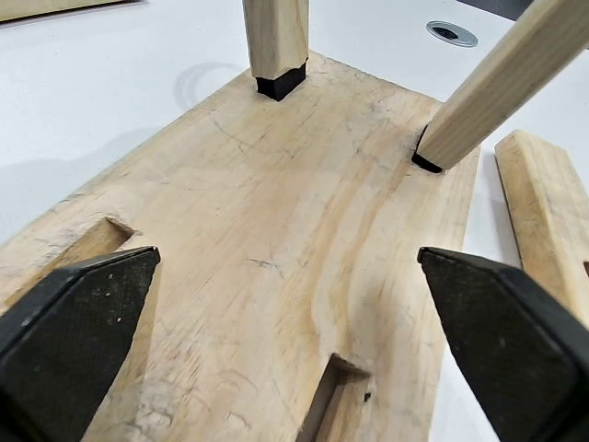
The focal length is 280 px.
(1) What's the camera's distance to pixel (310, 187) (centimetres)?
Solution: about 13.1 cm
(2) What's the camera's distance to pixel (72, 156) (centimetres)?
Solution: about 15.0 cm
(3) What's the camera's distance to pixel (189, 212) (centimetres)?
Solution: about 11.5 cm
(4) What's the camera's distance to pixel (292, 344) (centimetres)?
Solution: about 9.0 cm
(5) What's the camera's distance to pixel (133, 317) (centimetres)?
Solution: about 8.5 cm
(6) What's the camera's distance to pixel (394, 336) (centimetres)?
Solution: about 9.4 cm
